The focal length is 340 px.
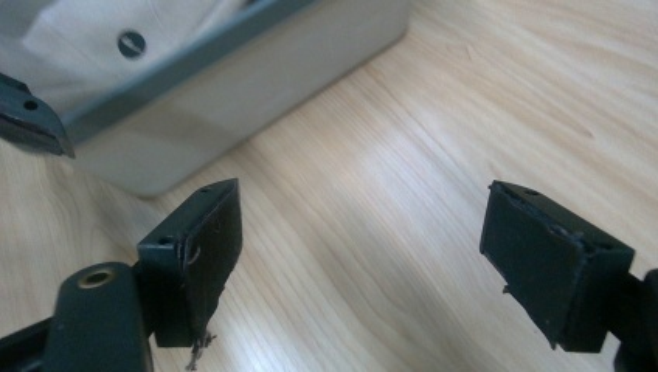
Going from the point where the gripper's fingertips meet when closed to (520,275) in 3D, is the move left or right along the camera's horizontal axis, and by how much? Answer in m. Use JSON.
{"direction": "right", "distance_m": 0.038}

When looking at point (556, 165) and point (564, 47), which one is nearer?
point (556, 165)

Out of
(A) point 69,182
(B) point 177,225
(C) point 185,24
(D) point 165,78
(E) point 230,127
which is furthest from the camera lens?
(A) point 69,182

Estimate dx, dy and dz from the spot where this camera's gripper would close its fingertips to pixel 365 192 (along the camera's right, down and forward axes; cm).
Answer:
(1.4, -0.2, 9.5)

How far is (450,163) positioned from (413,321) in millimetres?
96

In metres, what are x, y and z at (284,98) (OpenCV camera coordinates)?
(-0.030, -0.059, 0.229)

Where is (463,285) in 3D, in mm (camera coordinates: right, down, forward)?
(70, 53, 176)

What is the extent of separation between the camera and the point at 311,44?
0.204 meters

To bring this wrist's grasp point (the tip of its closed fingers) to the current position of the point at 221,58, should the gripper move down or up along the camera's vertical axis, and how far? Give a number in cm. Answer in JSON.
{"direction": "up", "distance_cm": 7.1}

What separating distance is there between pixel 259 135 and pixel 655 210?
9.26 inches

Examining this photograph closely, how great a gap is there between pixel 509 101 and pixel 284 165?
0.154 meters

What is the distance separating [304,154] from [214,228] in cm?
15.2

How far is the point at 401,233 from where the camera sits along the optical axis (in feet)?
0.635

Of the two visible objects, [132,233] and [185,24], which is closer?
[185,24]

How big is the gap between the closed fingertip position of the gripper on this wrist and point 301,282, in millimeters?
94

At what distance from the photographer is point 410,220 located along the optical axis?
19.6cm

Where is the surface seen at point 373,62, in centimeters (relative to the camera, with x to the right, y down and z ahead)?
(3.4, -9.3, 25.4)

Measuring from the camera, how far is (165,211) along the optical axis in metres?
0.224

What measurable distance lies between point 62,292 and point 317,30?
0.598ft

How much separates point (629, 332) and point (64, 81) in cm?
26.7

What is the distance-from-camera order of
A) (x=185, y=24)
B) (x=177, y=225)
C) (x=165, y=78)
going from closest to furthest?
(x=177, y=225) < (x=165, y=78) < (x=185, y=24)

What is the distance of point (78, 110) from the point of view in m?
0.152

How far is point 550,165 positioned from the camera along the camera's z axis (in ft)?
0.647

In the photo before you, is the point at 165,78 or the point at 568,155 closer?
the point at 165,78

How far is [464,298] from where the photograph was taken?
0.173 metres

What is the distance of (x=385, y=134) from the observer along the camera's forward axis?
0.736 feet

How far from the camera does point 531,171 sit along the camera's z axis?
0.197 metres
